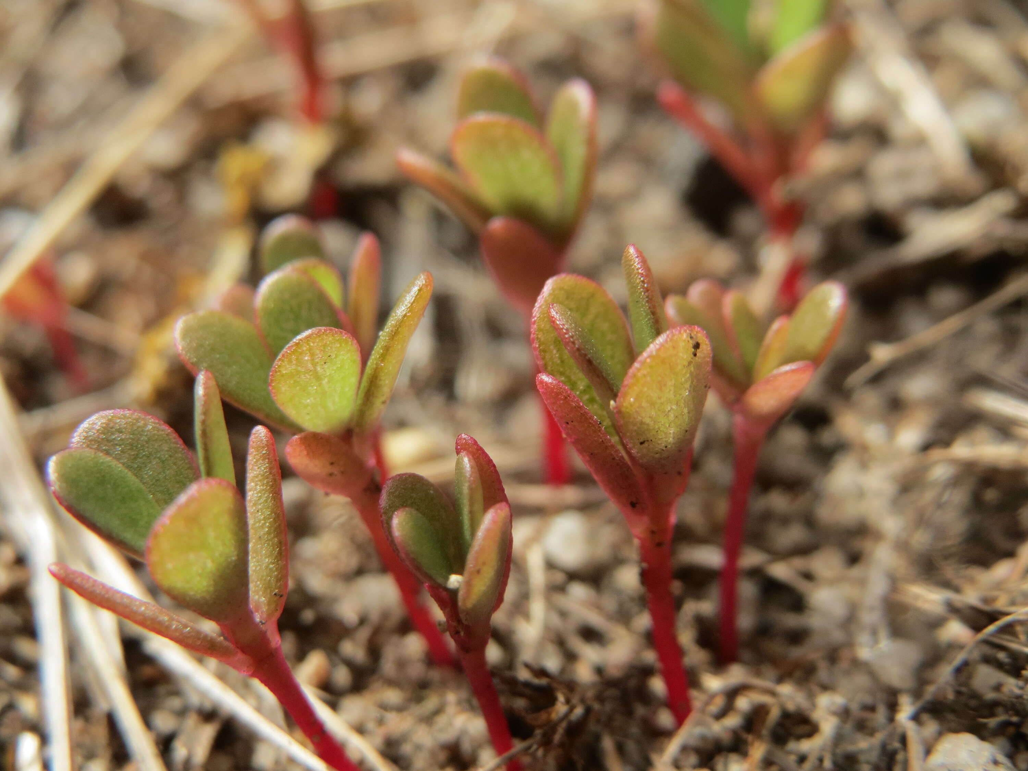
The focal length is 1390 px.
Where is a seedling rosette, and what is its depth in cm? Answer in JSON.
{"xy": [627, 418], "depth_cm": 6.7}
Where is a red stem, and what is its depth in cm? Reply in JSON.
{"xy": [736, 528], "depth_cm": 8.1}
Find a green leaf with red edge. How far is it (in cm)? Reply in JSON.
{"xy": [266, 528], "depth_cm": 6.7}
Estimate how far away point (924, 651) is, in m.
0.083
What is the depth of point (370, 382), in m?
0.071
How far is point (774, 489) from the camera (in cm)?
9.7
